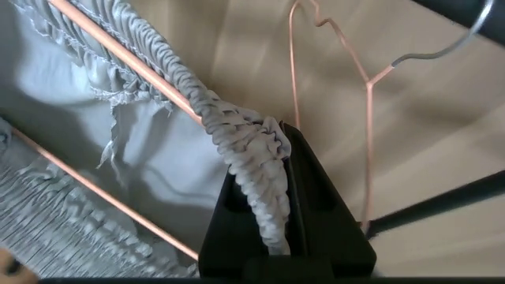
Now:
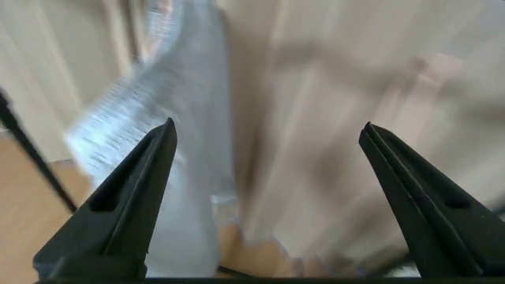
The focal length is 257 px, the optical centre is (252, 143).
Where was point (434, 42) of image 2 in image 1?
[394, 31]
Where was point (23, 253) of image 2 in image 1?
out of view
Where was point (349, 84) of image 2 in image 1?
[308, 63]
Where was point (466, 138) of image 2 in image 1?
[410, 130]
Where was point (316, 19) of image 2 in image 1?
out of view
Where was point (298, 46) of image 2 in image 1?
[258, 14]
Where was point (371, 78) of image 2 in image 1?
[329, 60]
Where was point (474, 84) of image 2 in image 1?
[425, 79]
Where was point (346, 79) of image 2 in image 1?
[305, 57]
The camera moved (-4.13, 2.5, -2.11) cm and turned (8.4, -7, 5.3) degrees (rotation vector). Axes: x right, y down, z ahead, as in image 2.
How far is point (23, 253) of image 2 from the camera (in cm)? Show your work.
Same point in image 1: out of view, so can't triangulate
Depth ≈ 93.7 cm
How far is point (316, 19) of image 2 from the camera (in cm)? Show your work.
Same point in image 1: out of view, so can't triangulate
Depth ≈ 44.8 cm
